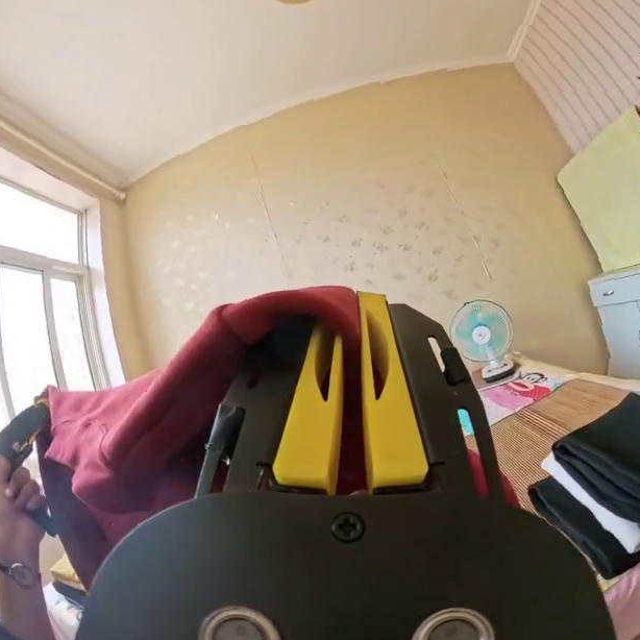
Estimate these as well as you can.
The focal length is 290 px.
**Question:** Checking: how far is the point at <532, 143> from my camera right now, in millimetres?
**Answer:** 1692 mm

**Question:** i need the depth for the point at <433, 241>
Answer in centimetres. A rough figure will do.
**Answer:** 192 cm

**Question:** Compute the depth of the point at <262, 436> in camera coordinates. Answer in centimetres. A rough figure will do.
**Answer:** 7 cm

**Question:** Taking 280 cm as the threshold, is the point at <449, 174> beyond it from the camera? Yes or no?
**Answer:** no

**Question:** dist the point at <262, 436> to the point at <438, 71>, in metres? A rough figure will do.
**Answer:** 3.03 m

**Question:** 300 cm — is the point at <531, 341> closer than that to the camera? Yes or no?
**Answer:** yes

